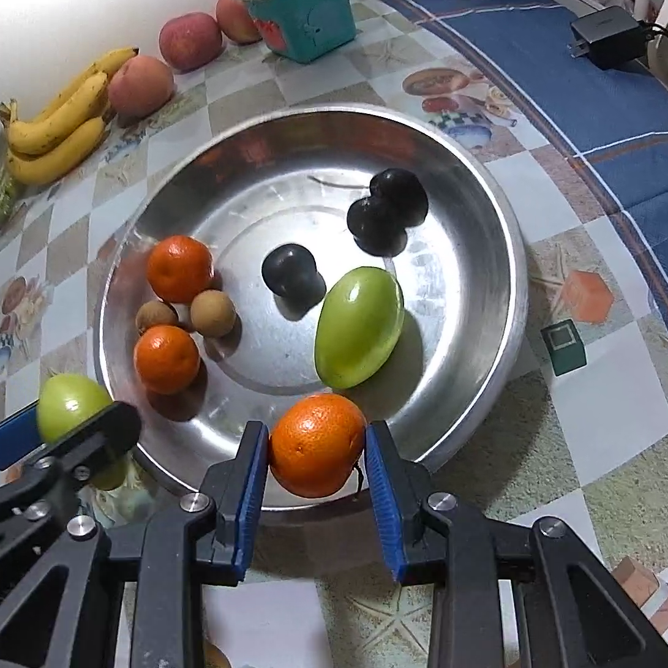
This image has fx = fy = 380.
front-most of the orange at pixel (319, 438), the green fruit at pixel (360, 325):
orange
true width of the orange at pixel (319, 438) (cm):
3
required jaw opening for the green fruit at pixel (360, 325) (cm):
4
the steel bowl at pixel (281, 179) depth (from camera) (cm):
23
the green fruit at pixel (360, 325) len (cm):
5
